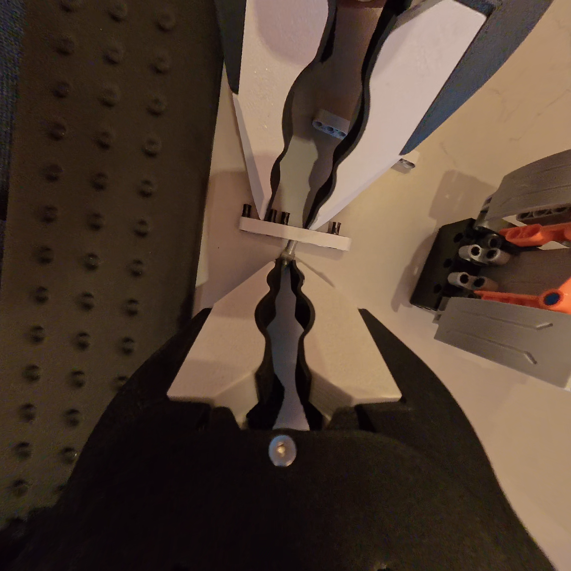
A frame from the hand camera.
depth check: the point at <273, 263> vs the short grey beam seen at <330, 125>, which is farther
The short grey beam seen at <330, 125>

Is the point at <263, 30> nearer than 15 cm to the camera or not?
Yes

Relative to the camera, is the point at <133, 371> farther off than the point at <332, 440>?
Yes

